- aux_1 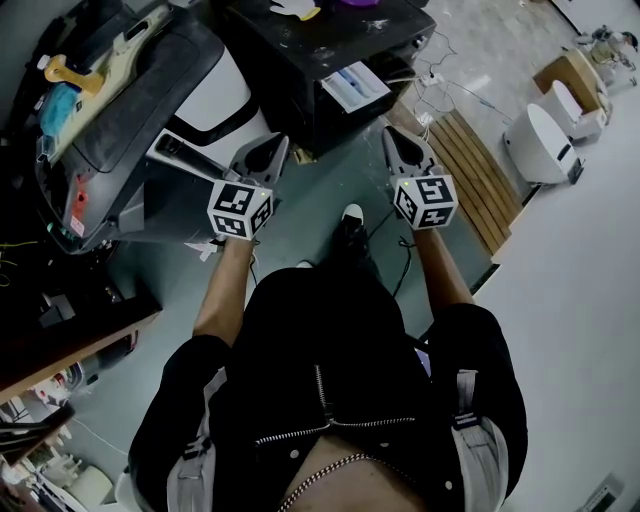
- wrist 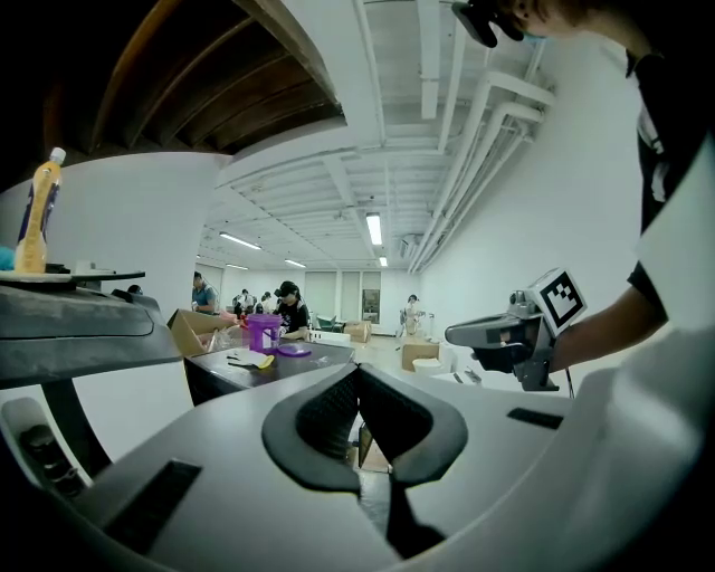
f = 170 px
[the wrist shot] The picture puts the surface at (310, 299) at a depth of 5.34m.
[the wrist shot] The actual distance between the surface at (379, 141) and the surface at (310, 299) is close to 4.83m.
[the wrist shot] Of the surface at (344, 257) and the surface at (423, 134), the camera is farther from the surface at (344, 257).
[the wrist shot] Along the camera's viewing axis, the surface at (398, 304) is 5.03m out.
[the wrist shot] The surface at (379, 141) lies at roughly 1.12m from the camera.
